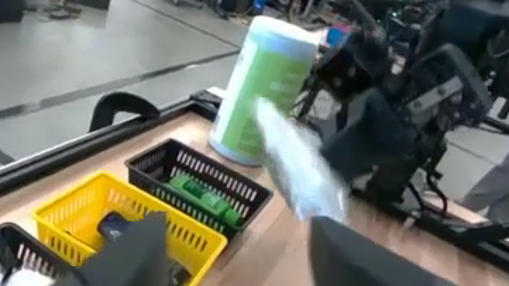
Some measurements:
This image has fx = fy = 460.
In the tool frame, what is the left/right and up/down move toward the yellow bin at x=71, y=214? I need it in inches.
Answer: You'd move 5.3 in left and 5.7 in down.
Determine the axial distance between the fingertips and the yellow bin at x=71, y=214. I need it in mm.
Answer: It's 305 mm.
